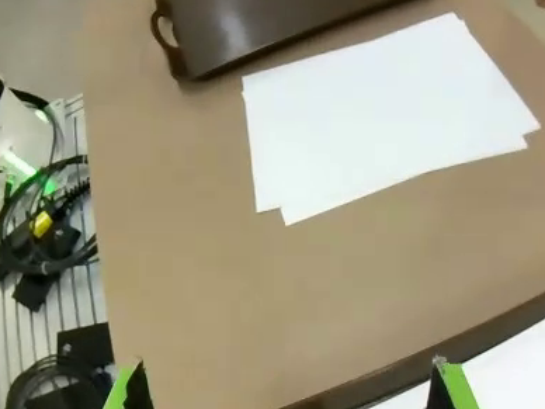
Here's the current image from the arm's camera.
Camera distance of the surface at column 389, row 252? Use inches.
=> 18.8 inches from the camera.
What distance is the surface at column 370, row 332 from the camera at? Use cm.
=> The surface at column 370, row 332 sits about 44.4 centimetres away.
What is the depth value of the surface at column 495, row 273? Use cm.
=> The surface at column 495, row 273 sits about 43.5 centimetres away.
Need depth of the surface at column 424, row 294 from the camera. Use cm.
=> About 44.6 centimetres.
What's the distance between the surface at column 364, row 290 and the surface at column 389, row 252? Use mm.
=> roughly 45 millimetres
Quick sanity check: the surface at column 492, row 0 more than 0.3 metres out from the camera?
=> Yes.
